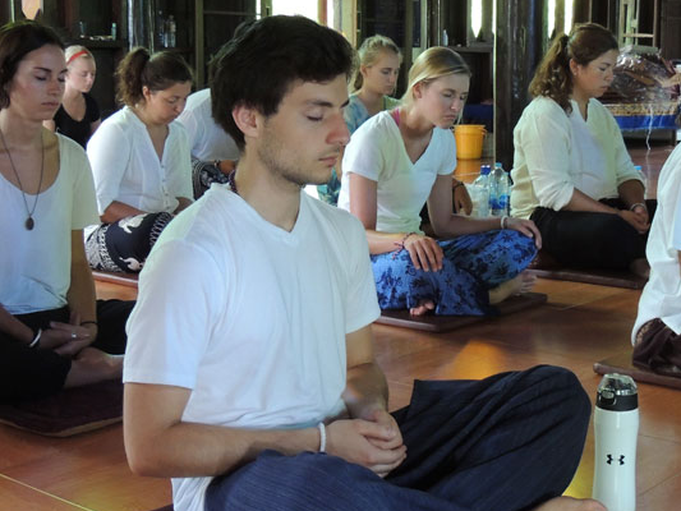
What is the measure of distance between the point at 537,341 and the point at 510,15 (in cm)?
315

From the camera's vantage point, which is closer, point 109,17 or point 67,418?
point 67,418

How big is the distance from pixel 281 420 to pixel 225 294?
24 centimetres

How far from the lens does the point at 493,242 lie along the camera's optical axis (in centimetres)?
441

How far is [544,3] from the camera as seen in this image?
6737 millimetres

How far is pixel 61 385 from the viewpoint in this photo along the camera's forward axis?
3274 millimetres

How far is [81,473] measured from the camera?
274 centimetres

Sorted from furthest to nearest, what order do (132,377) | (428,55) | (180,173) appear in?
1. (180,173)
2. (428,55)
3. (132,377)

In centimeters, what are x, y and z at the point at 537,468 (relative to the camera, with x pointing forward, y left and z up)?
(207, -34, -37)

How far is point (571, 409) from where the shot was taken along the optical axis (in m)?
2.11

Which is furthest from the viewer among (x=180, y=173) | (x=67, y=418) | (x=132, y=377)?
(x=180, y=173)

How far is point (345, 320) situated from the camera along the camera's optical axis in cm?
206

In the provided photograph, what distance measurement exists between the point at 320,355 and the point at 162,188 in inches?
120

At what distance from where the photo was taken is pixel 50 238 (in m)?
3.31

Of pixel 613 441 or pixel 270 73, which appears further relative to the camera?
pixel 613 441

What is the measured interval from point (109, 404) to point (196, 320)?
148 cm

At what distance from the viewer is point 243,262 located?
1847 mm

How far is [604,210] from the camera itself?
16.5 feet

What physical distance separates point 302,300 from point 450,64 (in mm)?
2147

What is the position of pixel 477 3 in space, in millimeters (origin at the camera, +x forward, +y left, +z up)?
(12127, -1382, 2547)

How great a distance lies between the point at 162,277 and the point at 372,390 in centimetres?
48

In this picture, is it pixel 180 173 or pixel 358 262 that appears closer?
pixel 358 262

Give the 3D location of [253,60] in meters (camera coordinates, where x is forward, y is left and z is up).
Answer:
(1.89, 0.14, 0.30)
